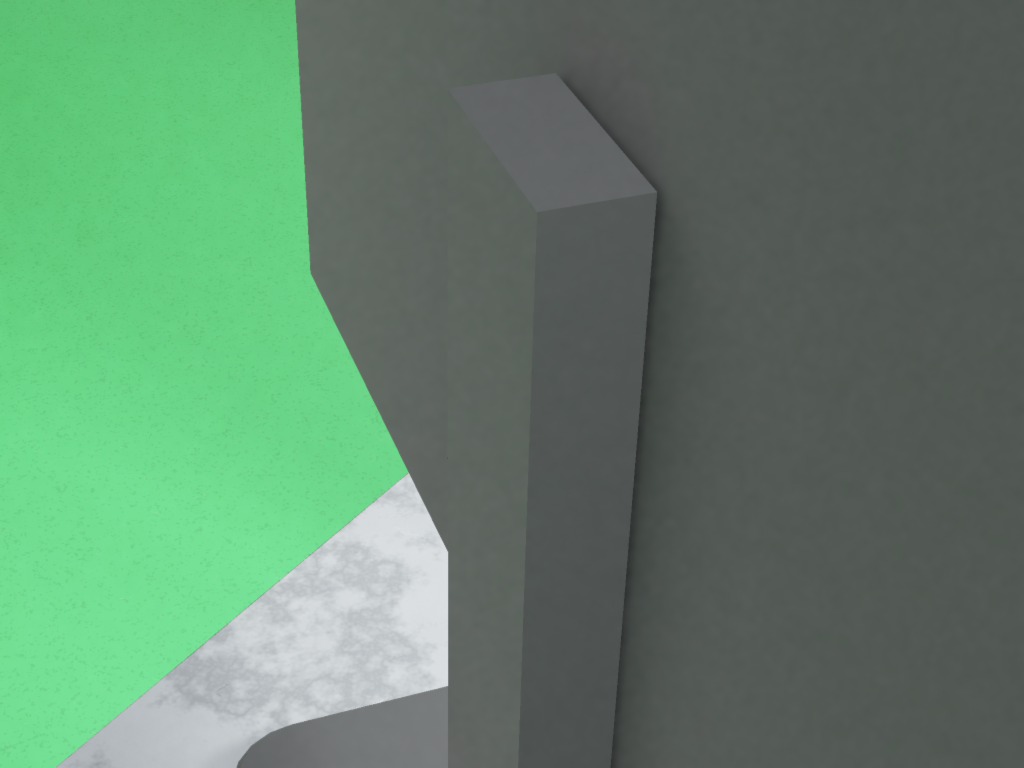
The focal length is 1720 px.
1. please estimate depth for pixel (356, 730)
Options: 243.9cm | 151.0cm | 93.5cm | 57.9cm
57.9cm
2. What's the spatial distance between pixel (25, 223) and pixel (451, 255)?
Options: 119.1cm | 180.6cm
180.6cm
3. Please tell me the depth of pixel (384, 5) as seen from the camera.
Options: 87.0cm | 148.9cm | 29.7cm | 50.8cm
50.8cm
